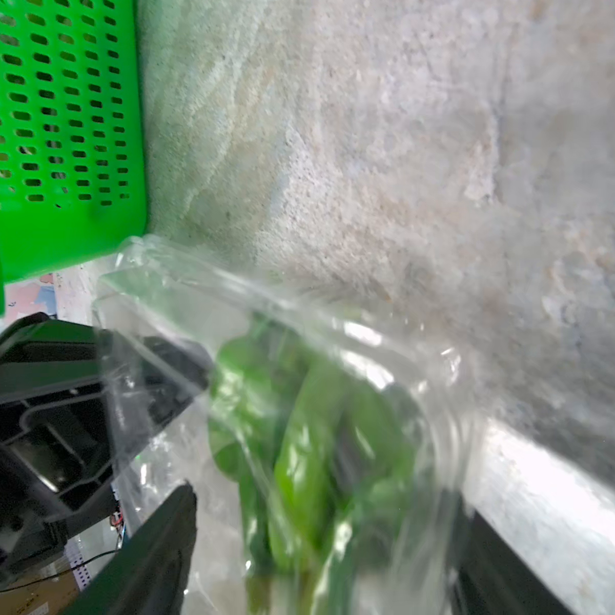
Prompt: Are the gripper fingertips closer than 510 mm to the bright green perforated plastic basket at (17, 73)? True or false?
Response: True

